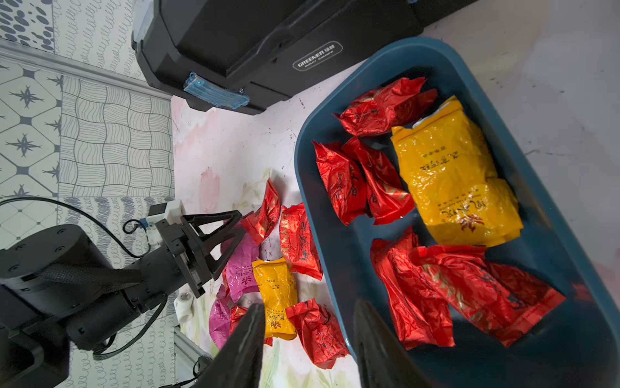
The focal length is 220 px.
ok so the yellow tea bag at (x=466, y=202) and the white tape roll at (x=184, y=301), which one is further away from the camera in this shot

the white tape roll

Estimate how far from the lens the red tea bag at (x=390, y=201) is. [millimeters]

204mm

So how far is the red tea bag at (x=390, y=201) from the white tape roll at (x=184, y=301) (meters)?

0.613m

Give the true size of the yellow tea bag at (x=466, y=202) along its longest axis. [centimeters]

10.4cm

